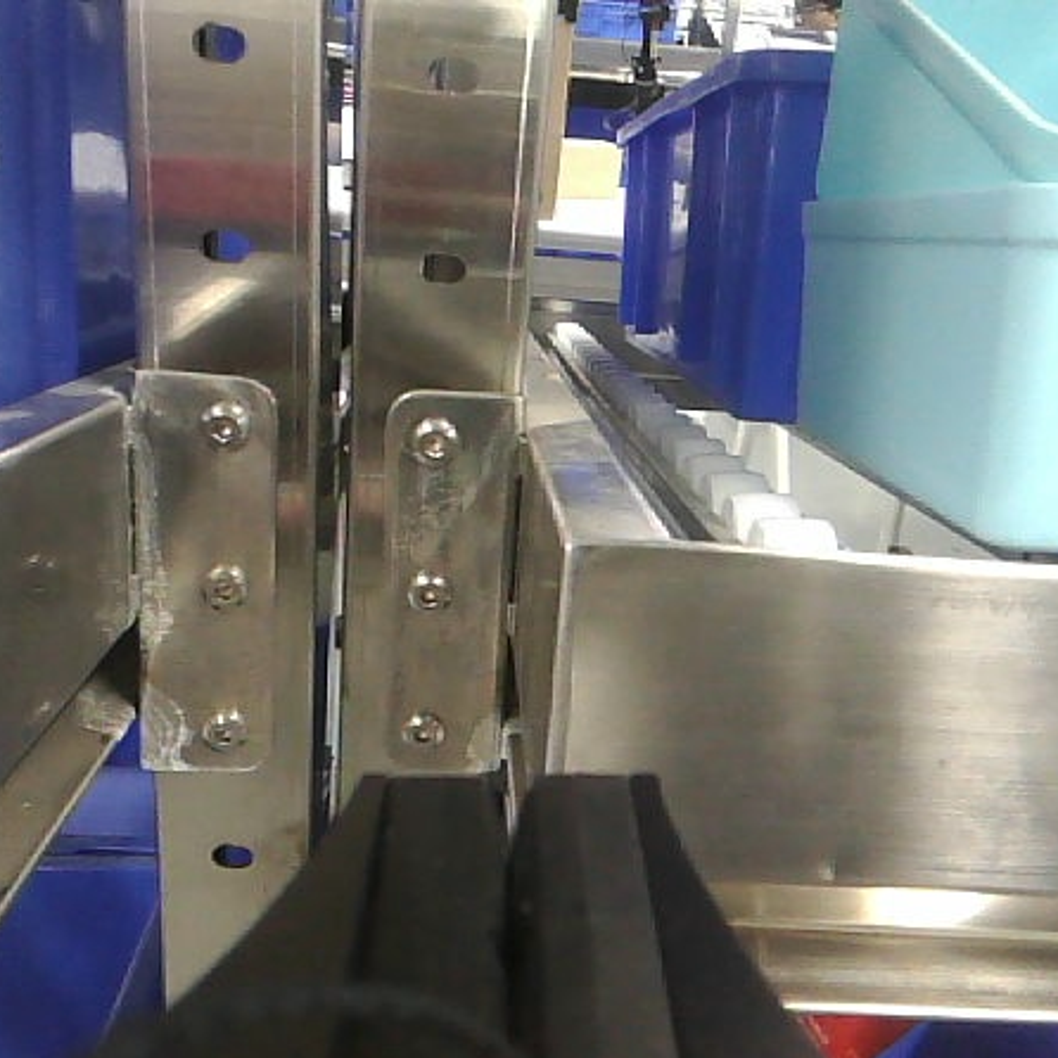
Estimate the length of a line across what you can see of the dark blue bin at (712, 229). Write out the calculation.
Actual size ~ 17.4 cm
Edges: (697, 382), (729, 59)
Size in pixels = sqrt((729 - 697)**2 + (382 - 59)**2) = 325 px
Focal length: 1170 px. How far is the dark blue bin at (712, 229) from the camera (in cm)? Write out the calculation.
Distance from the camera = focal length * actual size / size in pixels = 1170 * 17.4 / 325 = 62.6 cm
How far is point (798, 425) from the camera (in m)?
0.53
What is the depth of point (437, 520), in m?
0.35
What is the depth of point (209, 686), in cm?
36.1
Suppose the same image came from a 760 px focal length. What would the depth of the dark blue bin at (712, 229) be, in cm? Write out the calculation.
Distance from the camera = focal length * actual size / size in pixels = 760 * 17.4 / 325 = 40.7 cm
